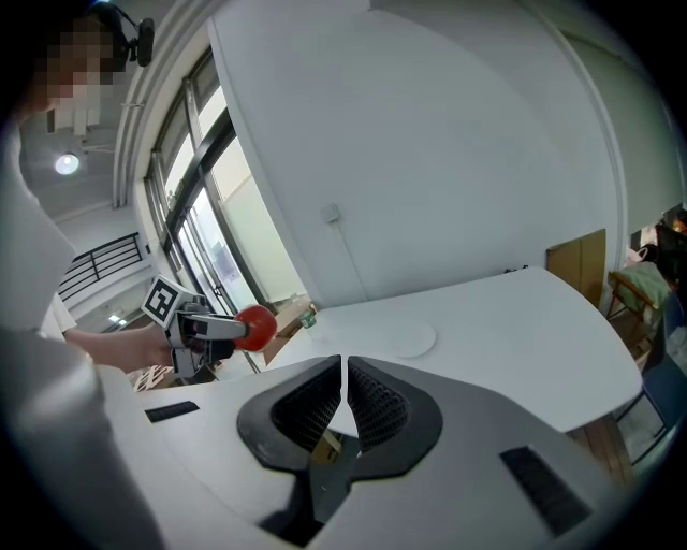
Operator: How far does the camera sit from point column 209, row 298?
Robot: 212.8 centimeters
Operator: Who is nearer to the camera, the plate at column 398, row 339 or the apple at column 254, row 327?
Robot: the apple
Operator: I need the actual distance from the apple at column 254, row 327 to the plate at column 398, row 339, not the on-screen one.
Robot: 43.7 centimeters
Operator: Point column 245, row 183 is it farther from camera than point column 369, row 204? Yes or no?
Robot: yes
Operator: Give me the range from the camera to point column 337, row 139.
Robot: 64.4 centimeters
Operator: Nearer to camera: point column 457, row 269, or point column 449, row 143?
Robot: point column 449, row 143
